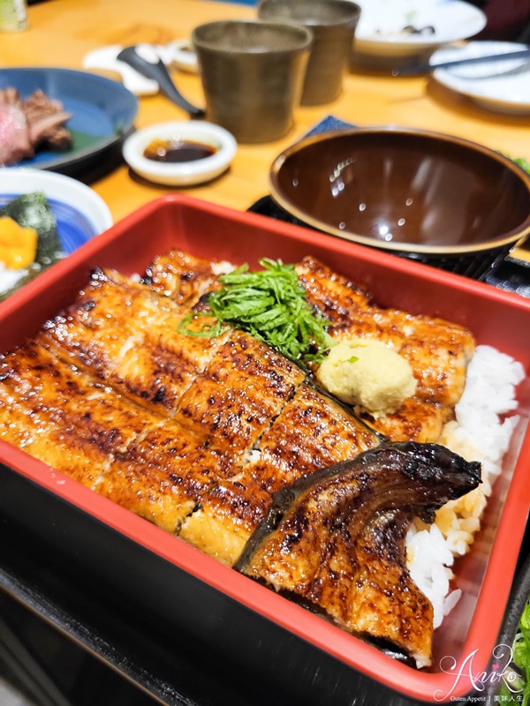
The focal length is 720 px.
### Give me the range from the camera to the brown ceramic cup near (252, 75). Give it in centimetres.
42.0

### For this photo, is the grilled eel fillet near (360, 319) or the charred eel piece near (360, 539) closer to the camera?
charred eel piece

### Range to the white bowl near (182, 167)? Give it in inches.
16.0

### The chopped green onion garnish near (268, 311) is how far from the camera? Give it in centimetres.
30.4

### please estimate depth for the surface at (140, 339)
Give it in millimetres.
301

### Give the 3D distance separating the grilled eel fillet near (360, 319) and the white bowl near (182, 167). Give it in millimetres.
160

